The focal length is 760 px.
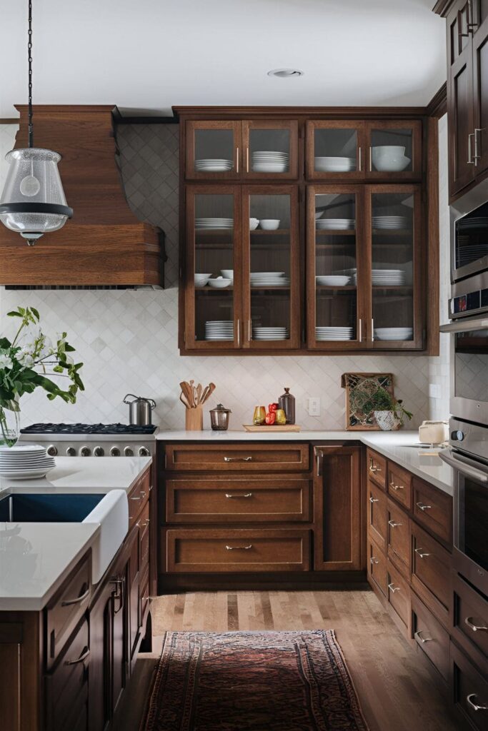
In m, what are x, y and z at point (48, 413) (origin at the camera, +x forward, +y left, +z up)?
(4.93, 1.27, -0.31)

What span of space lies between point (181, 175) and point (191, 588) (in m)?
2.45

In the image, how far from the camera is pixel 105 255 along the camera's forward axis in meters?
4.43

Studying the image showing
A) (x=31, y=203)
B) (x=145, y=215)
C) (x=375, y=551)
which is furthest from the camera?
(x=145, y=215)

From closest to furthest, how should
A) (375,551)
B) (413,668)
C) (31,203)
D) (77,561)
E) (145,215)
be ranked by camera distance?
(77,561)
(31,203)
(413,668)
(375,551)
(145,215)

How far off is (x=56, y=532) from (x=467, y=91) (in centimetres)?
202

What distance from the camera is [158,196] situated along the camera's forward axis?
16.2 feet

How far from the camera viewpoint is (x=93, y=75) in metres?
4.06

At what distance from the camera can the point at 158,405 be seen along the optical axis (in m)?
4.94

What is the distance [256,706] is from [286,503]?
1.59m

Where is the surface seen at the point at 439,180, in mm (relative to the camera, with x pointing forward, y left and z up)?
(4555, -1177, 1111)

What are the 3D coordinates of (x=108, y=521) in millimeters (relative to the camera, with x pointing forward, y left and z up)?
(2150, 383, -443)

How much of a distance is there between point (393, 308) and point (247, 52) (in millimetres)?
1734

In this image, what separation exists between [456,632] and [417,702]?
53 centimetres

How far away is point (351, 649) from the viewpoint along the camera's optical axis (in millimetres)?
3484

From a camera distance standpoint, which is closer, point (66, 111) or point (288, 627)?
point (288, 627)

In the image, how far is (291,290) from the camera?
181 inches

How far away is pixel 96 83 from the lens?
418 cm

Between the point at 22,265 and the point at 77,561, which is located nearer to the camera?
the point at 77,561

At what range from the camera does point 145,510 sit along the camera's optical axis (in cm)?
339

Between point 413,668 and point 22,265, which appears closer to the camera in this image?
point 413,668

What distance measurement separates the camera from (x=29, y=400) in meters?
4.95

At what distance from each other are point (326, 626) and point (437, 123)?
9.76 ft
